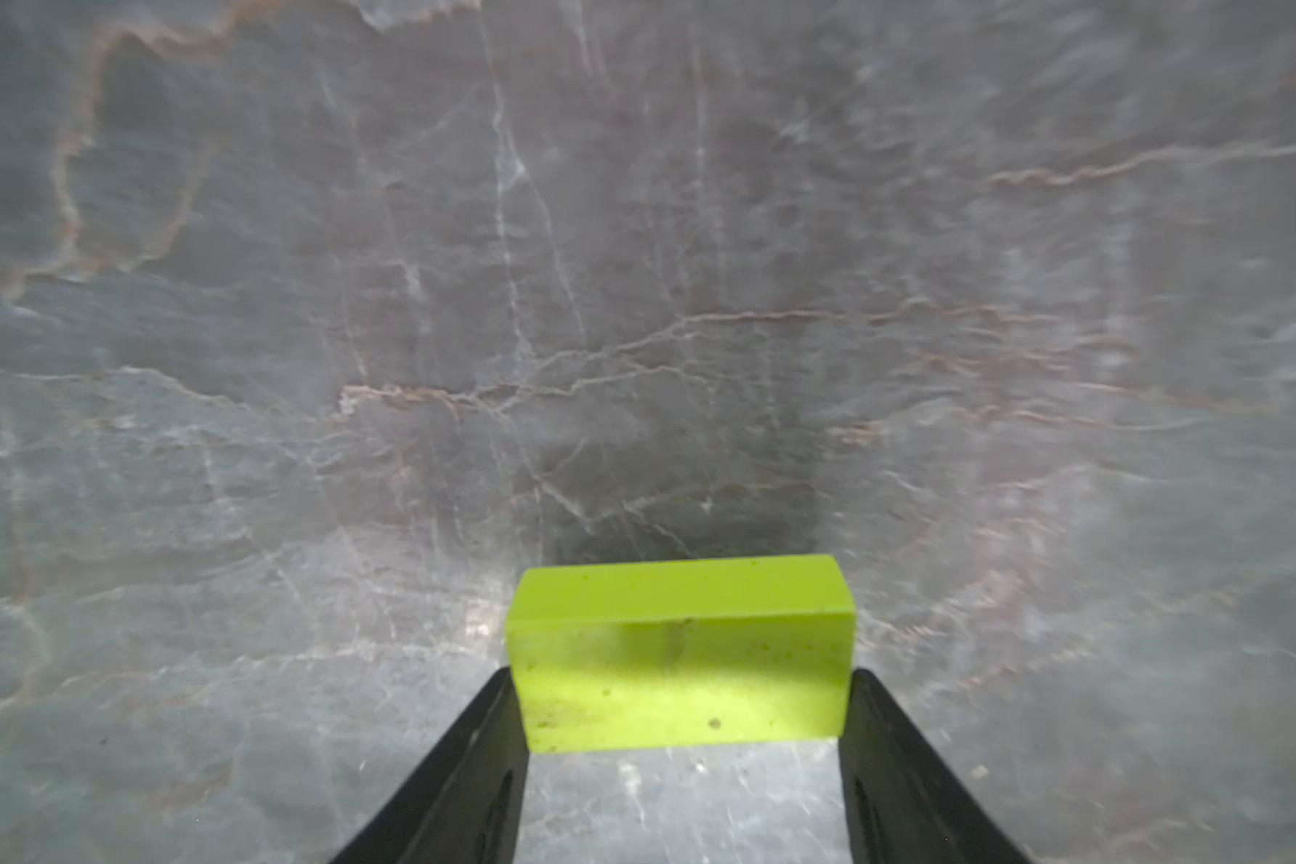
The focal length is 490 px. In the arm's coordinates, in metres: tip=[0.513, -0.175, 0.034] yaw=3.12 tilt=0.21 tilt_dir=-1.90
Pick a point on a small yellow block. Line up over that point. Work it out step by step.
Small yellow block: at (686, 652)
Where the gripper would land: (680, 698)
Gap right in the picture ≈ 0.001 m
Gap up in the picture ≈ 0.013 m
Picture right, in the arm's axes = (cos(yaw), sin(yaw)) = (cos(3.12), sin(3.12)) = (-1.000, 0.022)
Picture up, in the arm's axes = (-sin(yaw), cos(yaw)) = (-0.022, -1.000)
Move = gap right · picture right + gap up · picture up = 0.001 · (-1.000, 0.022) + 0.013 · (-0.022, -1.000) = (-0.001, -0.013) m
New position = tip + move = (0.513, -0.175) + (-0.001, -0.013) = (0.512, -0.188) m
Length of the move = √((-0.001)² + (-0.013)²) = 0.013 m
Lined up before moving (within 0.02 m)? 0.013 < 0.02, so yes
